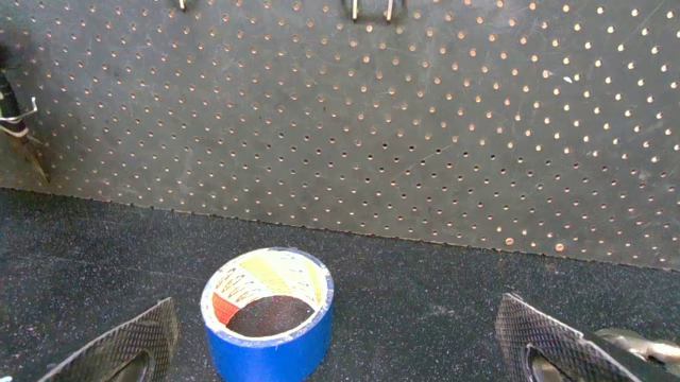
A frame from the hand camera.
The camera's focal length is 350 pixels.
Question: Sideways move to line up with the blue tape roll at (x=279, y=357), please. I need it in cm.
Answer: 3.7 cm left

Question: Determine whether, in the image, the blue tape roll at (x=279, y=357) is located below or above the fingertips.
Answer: below

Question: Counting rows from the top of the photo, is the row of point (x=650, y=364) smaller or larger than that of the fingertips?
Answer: larger

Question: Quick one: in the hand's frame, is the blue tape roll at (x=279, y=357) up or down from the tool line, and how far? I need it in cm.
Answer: 11.6 cm down

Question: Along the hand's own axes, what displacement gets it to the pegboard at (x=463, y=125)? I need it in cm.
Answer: 11.0 cm right / 2.1 cm down / 23.7 cm forward

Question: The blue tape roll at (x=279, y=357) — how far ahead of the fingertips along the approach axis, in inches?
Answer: 2.6 in

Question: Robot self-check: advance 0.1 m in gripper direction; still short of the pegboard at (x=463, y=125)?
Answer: yes

